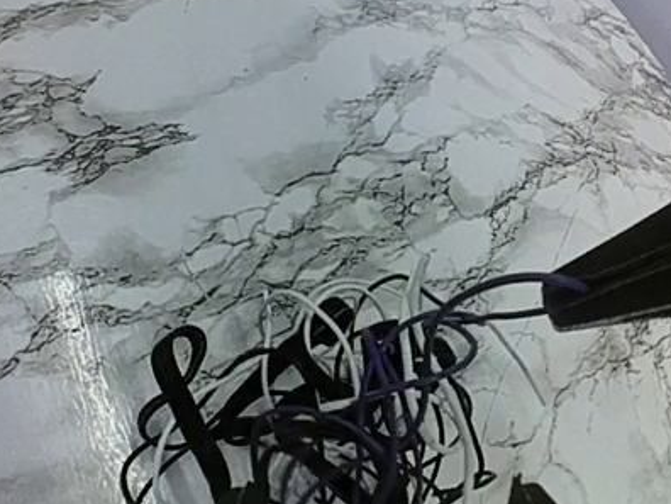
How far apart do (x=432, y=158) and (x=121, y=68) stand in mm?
172

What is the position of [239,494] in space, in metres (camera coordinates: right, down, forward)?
(-0.017, 0.041, 0.090)

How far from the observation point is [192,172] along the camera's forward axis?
0.799 feet

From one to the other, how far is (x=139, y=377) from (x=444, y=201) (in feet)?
0.592

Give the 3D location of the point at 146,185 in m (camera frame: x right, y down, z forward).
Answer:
(-0.080, -0.027, 0.232)

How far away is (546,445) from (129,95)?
0.257 m

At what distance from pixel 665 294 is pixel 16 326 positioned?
19.9 cm

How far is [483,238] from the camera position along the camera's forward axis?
300mm

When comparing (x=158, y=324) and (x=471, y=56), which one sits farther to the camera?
(x=471, y=56)

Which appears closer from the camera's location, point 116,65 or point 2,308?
point 2,308

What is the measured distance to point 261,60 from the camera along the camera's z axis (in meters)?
0.292

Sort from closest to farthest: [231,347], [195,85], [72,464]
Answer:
[72,464] → [231,347] → [195,85]

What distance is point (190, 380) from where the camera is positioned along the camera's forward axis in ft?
0.669

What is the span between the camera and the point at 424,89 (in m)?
0.338

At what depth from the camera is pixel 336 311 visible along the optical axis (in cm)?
23.7

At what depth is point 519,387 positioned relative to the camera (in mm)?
264

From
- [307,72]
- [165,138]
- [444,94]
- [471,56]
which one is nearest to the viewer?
[165,138]

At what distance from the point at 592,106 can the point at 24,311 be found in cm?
42.5

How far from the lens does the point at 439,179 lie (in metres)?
0.306

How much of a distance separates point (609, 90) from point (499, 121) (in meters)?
0.178

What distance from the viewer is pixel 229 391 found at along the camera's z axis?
8.20 inches

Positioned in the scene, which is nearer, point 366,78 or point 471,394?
point 471,394

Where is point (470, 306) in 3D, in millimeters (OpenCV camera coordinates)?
(65, 27, 271)
